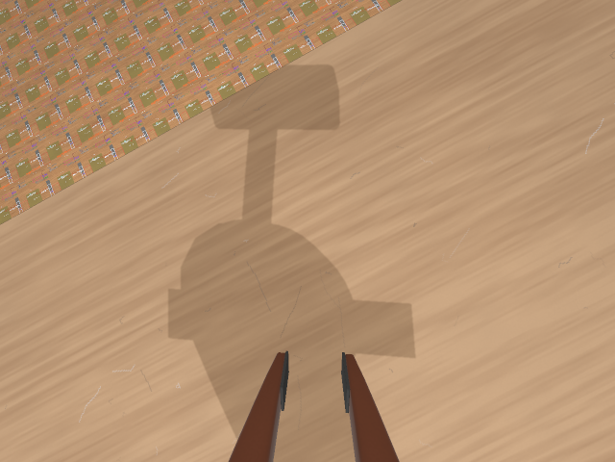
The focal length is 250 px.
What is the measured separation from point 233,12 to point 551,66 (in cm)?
147.7

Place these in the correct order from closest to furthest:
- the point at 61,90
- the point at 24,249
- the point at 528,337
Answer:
1. the point at 528,337
2. the point at 24,249
3. the point at 61,90

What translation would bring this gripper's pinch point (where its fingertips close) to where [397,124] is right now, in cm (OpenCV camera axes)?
(4.6, -12.0, 2.1)

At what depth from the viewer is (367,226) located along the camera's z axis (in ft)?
0.44

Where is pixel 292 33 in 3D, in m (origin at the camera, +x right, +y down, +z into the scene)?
(-0.067, -0.892, 1.135)

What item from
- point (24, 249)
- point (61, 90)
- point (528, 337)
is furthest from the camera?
point (61, 90)

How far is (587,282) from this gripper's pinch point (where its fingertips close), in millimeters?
136

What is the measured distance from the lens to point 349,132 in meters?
0.14

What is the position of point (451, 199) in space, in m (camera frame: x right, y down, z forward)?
(0.075, -0.016, 0.131)

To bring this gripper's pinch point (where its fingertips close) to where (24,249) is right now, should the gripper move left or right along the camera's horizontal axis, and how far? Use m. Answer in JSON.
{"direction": "left", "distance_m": 0.174}

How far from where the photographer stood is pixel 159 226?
0.14 m

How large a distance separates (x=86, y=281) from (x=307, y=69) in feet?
0.58

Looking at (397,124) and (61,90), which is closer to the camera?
(397,124)

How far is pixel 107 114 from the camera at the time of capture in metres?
1.18

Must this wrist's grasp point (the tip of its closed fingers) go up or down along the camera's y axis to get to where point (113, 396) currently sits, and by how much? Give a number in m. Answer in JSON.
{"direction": "down", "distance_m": 0.027}

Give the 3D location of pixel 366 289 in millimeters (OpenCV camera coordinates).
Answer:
(30, 30, 130)

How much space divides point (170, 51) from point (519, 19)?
1485mm

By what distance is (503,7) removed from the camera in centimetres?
14.1

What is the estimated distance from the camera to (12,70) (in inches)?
49.57

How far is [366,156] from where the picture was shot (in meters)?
0.14

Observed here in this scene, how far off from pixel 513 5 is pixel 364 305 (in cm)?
18.6

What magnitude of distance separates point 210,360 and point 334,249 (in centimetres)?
8.8

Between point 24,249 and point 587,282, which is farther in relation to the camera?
point 24,249

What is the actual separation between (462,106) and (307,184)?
0.308ft

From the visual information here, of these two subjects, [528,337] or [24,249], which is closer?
[528,337]

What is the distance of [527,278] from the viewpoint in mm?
123

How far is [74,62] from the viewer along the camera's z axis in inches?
48.42
